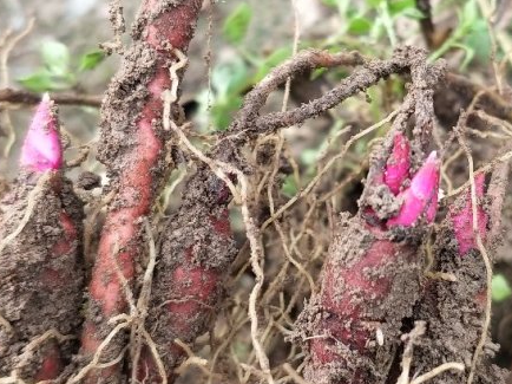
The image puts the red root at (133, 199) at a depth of 19 centimetres.
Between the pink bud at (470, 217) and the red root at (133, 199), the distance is 6 centimetres.
